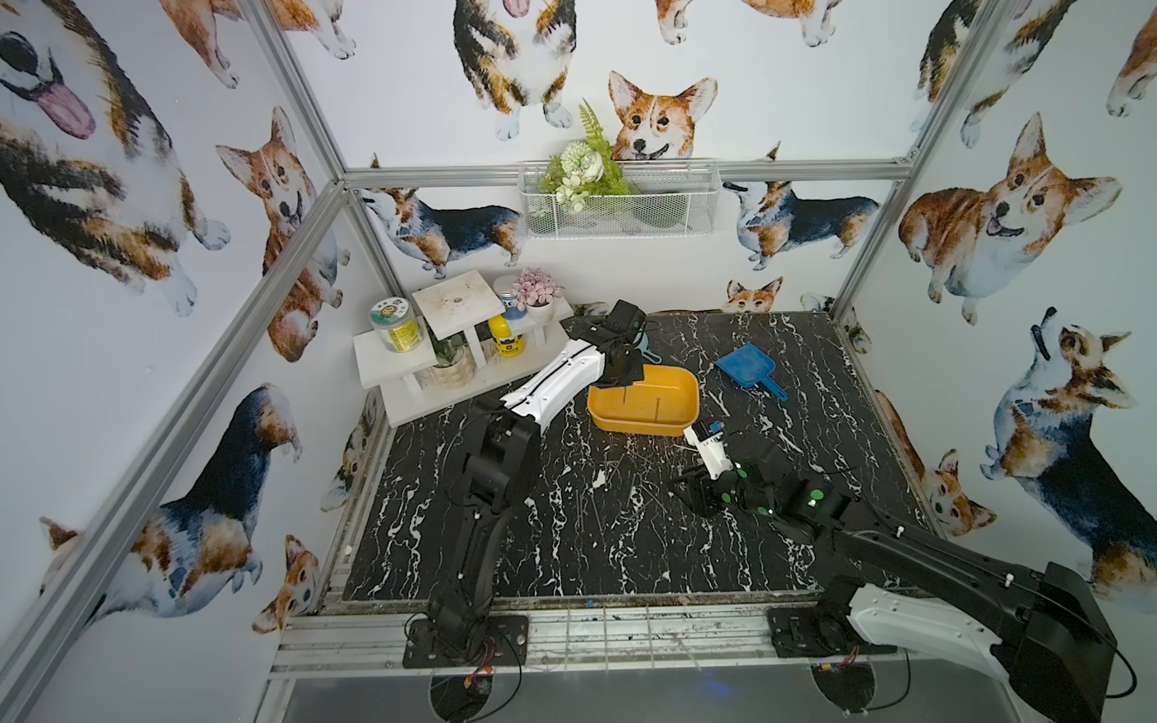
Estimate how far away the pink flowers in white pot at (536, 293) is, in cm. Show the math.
Endpoints: (523, 311), (549, 275)
Real span ≈ 9.4 cm
Span in pixels = √((549 − 523)² + (311 − 275)²) = 44 px
Focal length ≈ 450 px
Distance from the camera = focal length × real span ÷ span in pixels = 450 × 9.4 ÷ 44 = 96.1 cm
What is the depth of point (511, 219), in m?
1.043
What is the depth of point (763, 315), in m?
1.251
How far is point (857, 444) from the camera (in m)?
0.990
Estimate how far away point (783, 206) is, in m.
1.040
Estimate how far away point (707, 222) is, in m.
0.973
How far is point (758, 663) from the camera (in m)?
0.733
